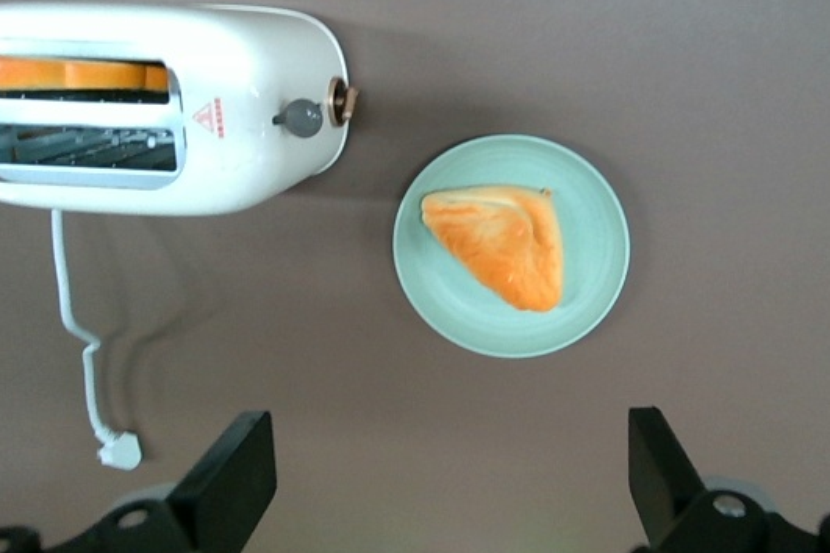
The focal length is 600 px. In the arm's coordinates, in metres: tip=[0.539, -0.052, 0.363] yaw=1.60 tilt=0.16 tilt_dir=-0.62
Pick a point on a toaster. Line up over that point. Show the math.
Toaster: pixel (177, 111)
Spot straight below the gripper: (526, 154)
Gap right in the picture ≈ -0.201 m
Gap up in the picture ≈ 0.055 m
Picture right, in the arm's axes = (cos(yaw), sin(yaw)) = (cos(1.60), sin(1.60)) = (-0.029, 1.000)
Picture up, in the arm's axes = (-sin(yaw), cos(yaw)) = (-1.000, -0.029)
Move = gap right × picture right + gap up × picture up = -0.201 × (-0.029, 1.000) + 0.055 × (-1.000, -0.029) = (-0.049, -0.203) m
Goal = tip + move = (0.539, -0.052) + (-0.049, -0.203) = (0.490, -0.255) m
Distance to move = √((-0.049)² + (-0.203)²) = 0.209 m
Lined up already (within 0.02 m)? 0.209 ≥ 0.02, so no
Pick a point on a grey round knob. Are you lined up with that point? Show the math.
Grey round knob: pixel (302, 119)
Spot straight below the gripper: (526, 154)
Gap right in the picture ≈ -0.131 m
Gap up in the picture ≈ 0.048 m
Picture right, in the arm's axes = (cos(yaw), sin(yaw)) = (cos(1.60), sin(1.60)) = (-0.029, 1.000)
Picture up, in the arm's axes = (-sin(yaw), cos(yaw)) = (-1.000, -0.029)
Move = gap right × picture right + gap up × picture up = -0.131 × (-0.029, 1.000) + 0.048 × (-1.000, -0.029) = (-0.044, -0.132) m
Goal = tip + move = (0.539, -0.052) + (-0.044, -0.132) = (0.495, -0.184) m
Distance to move = √((-0.044)² + (-0.132)²) = 0.139 m
Lined up (within 0.02 m)? 0.139 ≥ 0.02, so no
